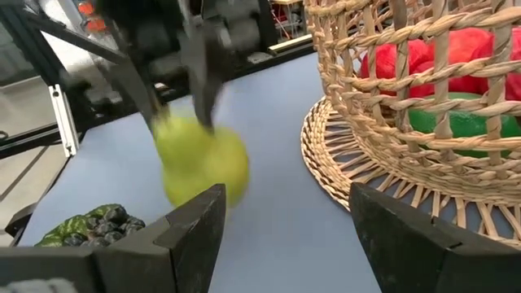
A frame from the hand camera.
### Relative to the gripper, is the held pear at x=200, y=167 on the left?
Yes

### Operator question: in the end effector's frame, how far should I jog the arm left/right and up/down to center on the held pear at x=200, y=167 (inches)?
2.3 left, then 1.3 down

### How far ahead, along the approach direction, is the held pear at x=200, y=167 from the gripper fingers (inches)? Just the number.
3.7

